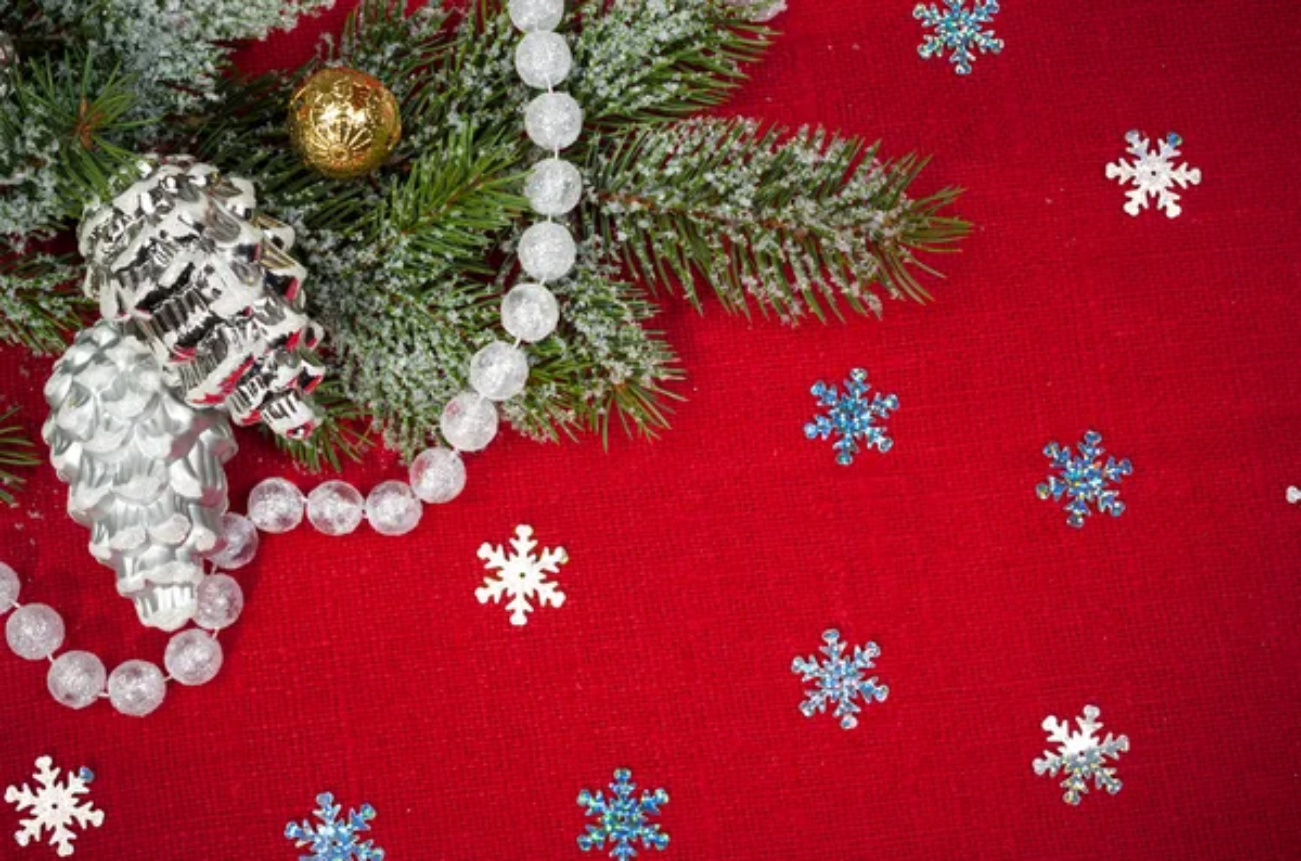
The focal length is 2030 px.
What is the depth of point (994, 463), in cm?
51.2
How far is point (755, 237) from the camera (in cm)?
46.0
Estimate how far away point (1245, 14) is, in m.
0.524
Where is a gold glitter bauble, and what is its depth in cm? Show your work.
Position in the image: (343, 122)
Edges: (293, 94), (391, 150)
Size in the image = √((391 - 293)² + (150 - 94)²) = 113 px
Actual size ≈ 2.4 cm
Distance = focal length · actual size / size in the image = 2030 · 2.4 / 113 = 43.1 cm
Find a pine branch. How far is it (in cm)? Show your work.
Position in the image: (766, 215)
Edges: (593, 189), (965, 233)
Size in the image = √((965 - 593)² + (233 - 189)²) = 375 px
Actual size ≈ 8.6 cm
Distance = focal length · actual size / size in the image = 2030 · 8.6 / 375 = 46.6 cm
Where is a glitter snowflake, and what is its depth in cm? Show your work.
Position in the image: (1080, 755)
Edges: (1052, 716), (1113, 794)
Size in the image = √((1113 - 1052)² + (794 - 716)²) = 99 px
Actual size ≈ 2.5 cm
Distance = focal length · actual size / size in the image = 2030 · 2.5 / 99 = 51.3 cm
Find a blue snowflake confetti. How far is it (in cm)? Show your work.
Position in the image: (851, 417)
Edges: (812, 391), (892, 441)
Size in the image = √((892 - 812)² + (441 - 391)²) = 94 px
Actual size ≈ 2.4 cm
Distance = focal length · actual size / size in the image = 2030 · 2.4 / 94 = 51.8 cm
